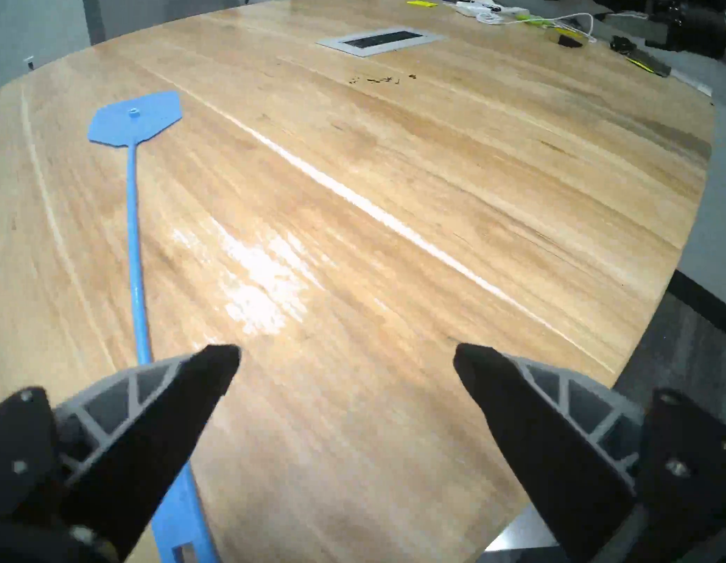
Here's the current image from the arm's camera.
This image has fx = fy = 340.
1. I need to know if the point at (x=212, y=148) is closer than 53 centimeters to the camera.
Yes.
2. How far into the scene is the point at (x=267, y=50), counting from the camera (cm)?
51.4 centimeters.
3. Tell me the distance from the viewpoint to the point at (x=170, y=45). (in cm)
55.0 centimeters.
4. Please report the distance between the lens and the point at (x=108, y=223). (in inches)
9.2 inches.
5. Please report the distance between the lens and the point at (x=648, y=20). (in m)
0.284 meters.
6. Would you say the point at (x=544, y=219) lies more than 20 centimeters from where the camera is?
Yes.
